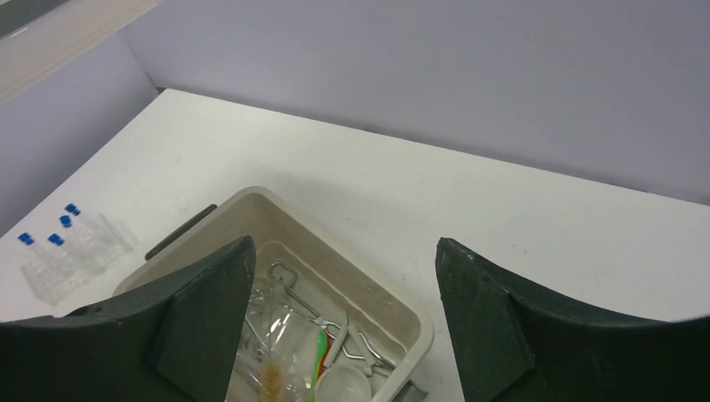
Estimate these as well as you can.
pixel (130, 384) depth = 6.5 cm
depth separation pixel (478, 110) to pixel (199, 25) = 9.2 cm
camera distance difference pixel (110, 213) vs pixel (220, 260) = 53.7 cm
straight-line distance pixel (478, 110) to pixel (199, 25) = 53.4 cm
